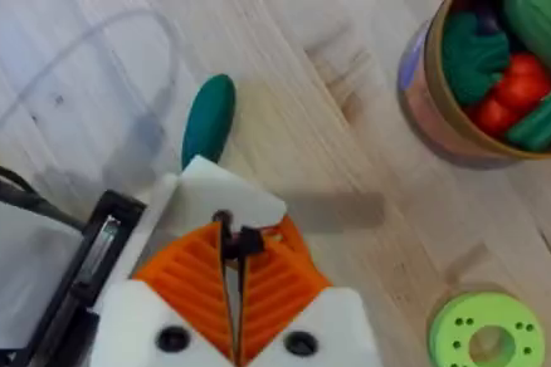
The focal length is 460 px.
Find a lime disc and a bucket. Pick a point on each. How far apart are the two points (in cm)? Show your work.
Lime disc: pixel (486, 342), depth ~ 39.2 cm
Bucket: pixel (424, 102), depth ~ 33.1 cm
Gap in the image plane ~ 20.5 cm
Depth gap = 39.2 - 33.1 = 6.1 cm
Distance = sqrt(gap in the image plane**2 + depth gap**2) = sqrt(20.5**2 + 6.1**2) = 21.4 cm
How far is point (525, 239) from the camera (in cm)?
39.0
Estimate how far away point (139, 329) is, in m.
0.142
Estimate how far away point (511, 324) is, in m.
0.373
